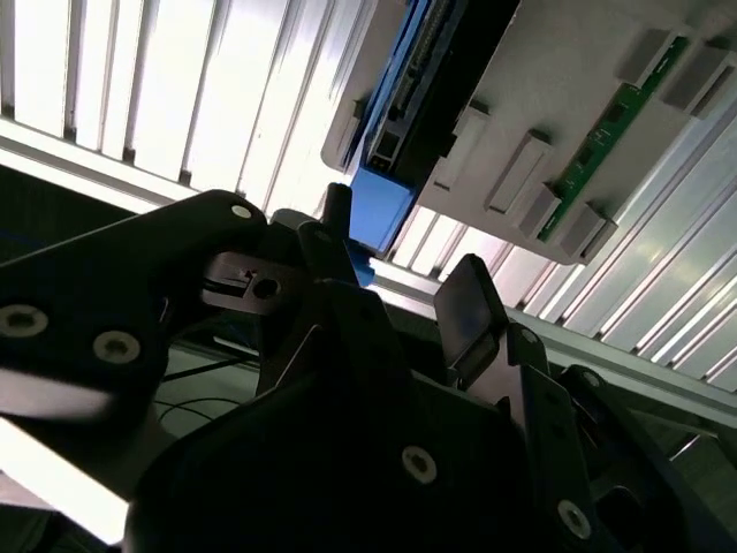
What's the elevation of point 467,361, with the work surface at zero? ~8.3 inches.
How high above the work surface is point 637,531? ~10.1 inches.
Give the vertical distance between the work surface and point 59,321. ~10.1 inches.
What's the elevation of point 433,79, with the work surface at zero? ~6.0 inches.
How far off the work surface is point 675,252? ~0.0 inches.
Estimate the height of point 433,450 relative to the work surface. ~10.3 inches.
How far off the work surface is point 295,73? ~0.0 inches.
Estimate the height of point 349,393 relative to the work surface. ~10.0 inches.
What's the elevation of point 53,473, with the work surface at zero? ~10.6 inches.
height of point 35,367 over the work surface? ~10.4 inches.
